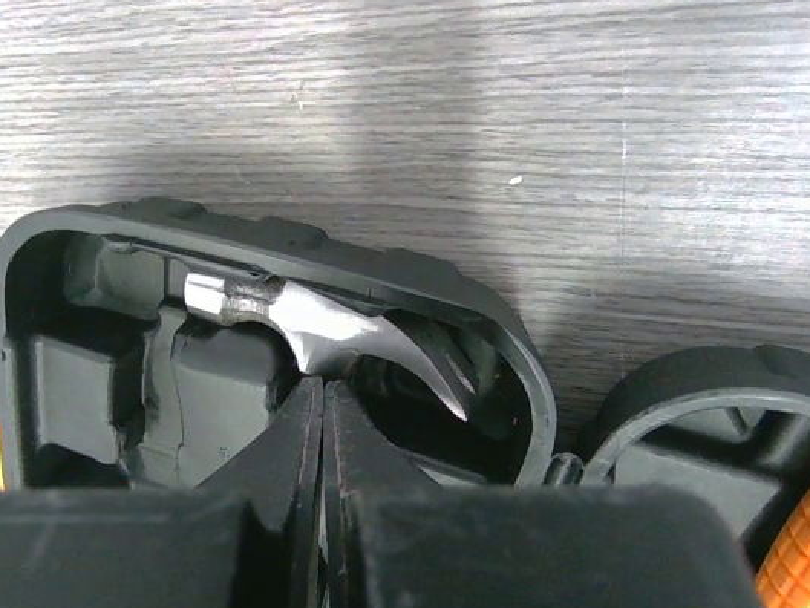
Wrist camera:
How far is the black plastic tool case at (123,389) laterally from where the fingertips are? No need to be exact. Don't use digits.
Answer: left by six centimetres
